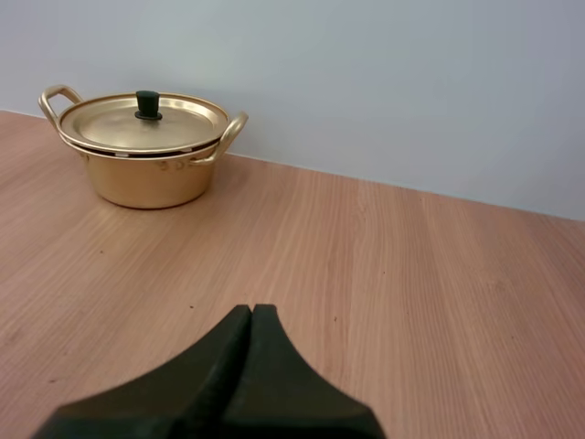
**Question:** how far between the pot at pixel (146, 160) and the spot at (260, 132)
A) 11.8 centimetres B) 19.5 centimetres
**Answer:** B) 19.5 centimetres

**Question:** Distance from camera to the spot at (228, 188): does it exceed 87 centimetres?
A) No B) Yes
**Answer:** A) No

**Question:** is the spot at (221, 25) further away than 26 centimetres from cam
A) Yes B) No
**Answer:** A) Yes

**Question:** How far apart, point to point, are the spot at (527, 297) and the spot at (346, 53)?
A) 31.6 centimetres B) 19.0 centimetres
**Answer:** A) 31.6 centimetres

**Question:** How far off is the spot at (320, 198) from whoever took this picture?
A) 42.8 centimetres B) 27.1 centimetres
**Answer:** A) 42.8 centimetres

